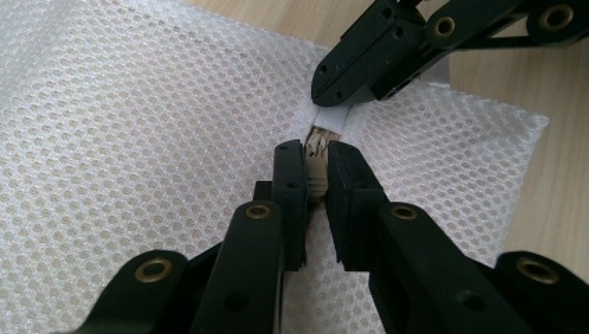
Tell me the distance from the viewpoint to the pale zipper strip seen at <318, 159>. -> Measured from the camera, the pale zipper strip seen at <318, 159> is 0.105 m away.
Depth estimate for pixel <17, 164>, please. -> Pixel <17, 164> has a depth from the camera of 0.104 m.
From the camera, how far is pixel <159, 279>? -> Pixel <159, 279> has a depth from the camera of 0.053 m.
If you stretched a string from the pale zipper strip seen at <318, 159> straight to pixel <17, 164>, how long would it be? -> The vector from the pale zipper strip seen at <318, 159> to pixel <17, 164> has a length of 0.105 m.
For this image, determine the depth of pixel <284, 209>. -> The distance from the camera to pixel <284, 209> is 0.071 m.
From where this photo was taken, how far away is pixel <492, 155>? -> Looking through the camera, pixel <492, 155> is about 0.128 m away.
how far away is pixel <56, 305> from the camera in this shot -> The camera sees pixel <56, 305> at a depth of 0.094 m.
How far would I have to move to get from pixel <159, 279> to pixel <27, 185> in a straight line? -> The vector from pixel <159, 279> to pixel <27, 185> has a length of 0.085 m.
